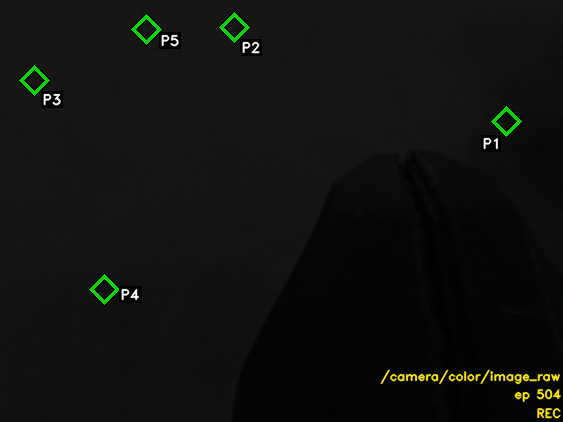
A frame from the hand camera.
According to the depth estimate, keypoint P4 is 18.7cm from the camera.
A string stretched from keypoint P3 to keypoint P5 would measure 3.9cm.
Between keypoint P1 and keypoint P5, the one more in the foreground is keypoint P1.
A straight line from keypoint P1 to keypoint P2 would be 9.0cm long.
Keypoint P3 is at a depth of 24.4cm.
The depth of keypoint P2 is 26.2cm.
